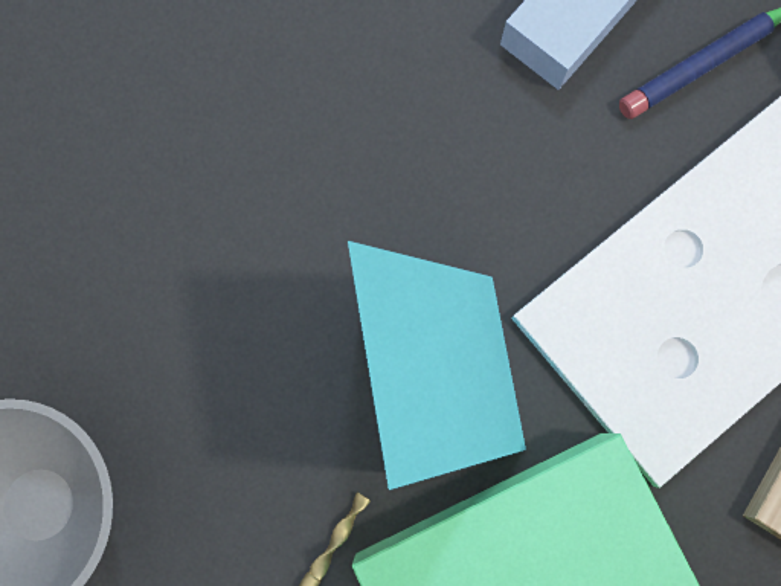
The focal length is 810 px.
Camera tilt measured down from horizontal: 80 degrees
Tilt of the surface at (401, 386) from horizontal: 62 degrees
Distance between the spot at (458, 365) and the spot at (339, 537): 3.8 inches
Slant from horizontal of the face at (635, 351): 0 degrees
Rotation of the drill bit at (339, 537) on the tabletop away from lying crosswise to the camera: 58 degrees
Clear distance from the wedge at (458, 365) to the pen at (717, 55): 3.9 inches
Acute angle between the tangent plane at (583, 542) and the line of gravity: 90 degrees
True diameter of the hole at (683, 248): 0.7 inches
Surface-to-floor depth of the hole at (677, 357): 0.2 inches
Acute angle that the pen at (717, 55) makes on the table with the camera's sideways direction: 32 degrees
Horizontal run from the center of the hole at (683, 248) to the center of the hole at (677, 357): 1.9 inches
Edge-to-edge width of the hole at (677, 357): 0.7 inches
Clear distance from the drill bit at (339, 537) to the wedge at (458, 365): 0.6 inches
